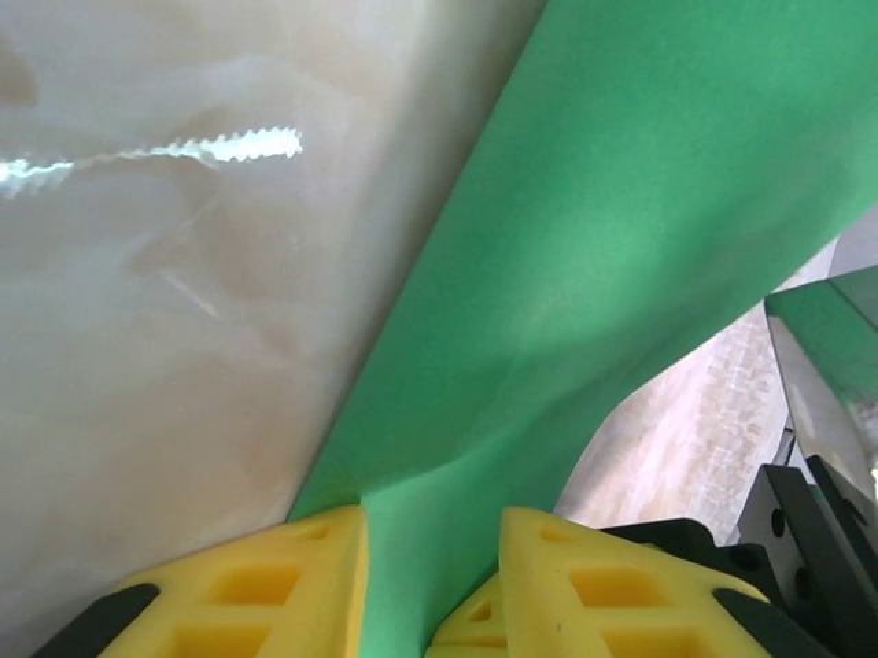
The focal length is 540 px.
**Question:** Relative move from jaws to the green sheet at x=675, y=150?
**Answer:** right by 0.044 m, up by 0.059 m, forward by 0.035 m

